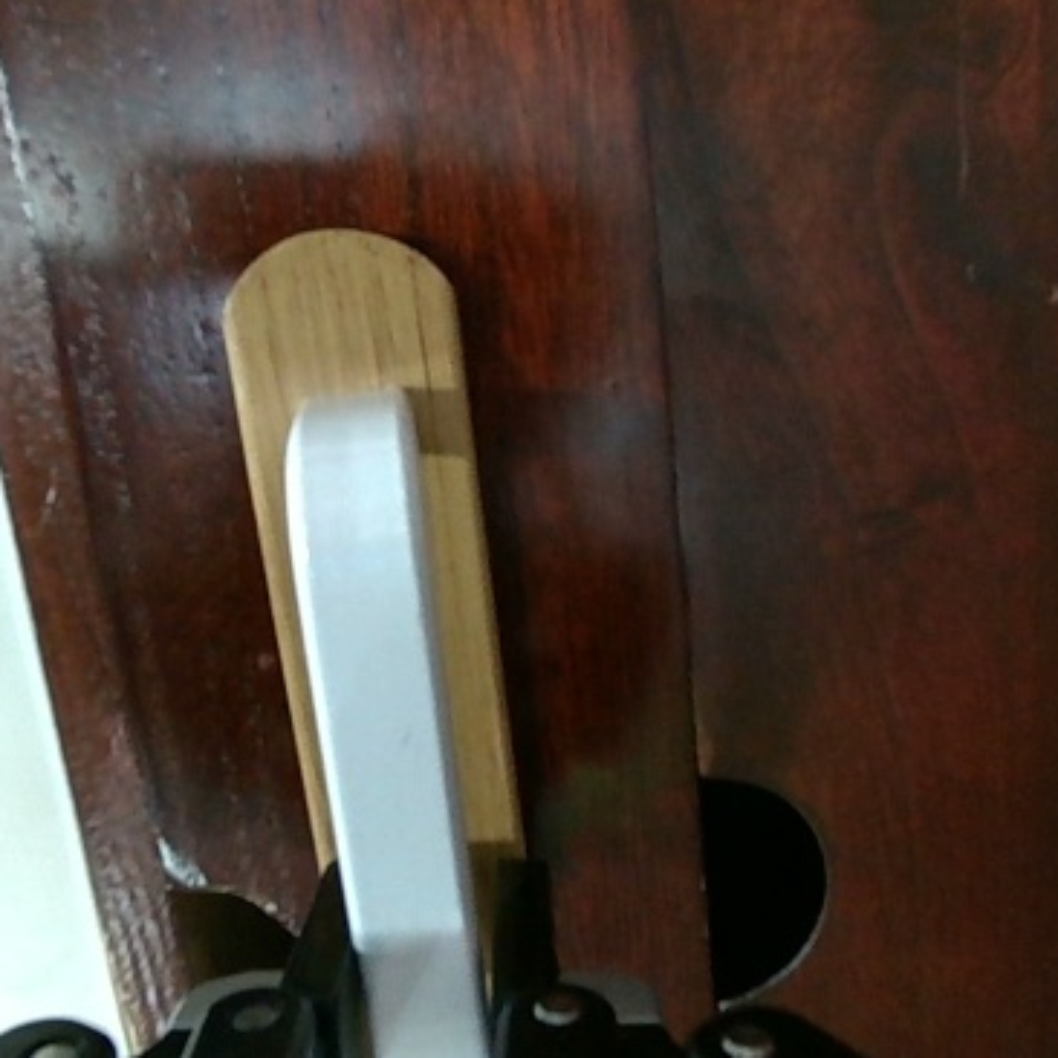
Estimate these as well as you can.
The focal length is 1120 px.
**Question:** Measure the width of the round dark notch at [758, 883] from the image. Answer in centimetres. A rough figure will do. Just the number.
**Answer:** 2

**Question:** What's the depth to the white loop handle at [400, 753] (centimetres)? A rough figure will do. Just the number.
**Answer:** 13

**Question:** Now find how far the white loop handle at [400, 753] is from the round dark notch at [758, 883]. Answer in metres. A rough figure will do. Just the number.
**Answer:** 0.08

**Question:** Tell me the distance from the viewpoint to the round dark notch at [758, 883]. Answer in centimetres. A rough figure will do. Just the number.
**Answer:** 18

